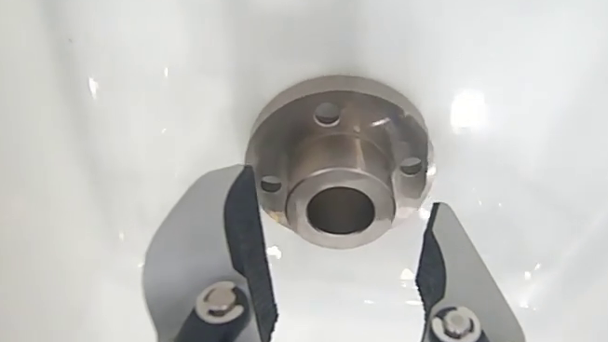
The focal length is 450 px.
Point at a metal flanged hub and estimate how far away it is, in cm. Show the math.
Location: (342, 156)
Endpoints: (312, 79), (370, 242)
Apparent size = √((370 - 312)² + (242 - 79)²) = 173 px
True size ≈ 5.1 cm
Depth = focal length × true size / apparent size = 450 × 5.1 / 173 = 13.3 cm
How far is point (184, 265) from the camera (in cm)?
9.9
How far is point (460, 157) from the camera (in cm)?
13.9
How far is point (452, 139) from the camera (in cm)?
13.4
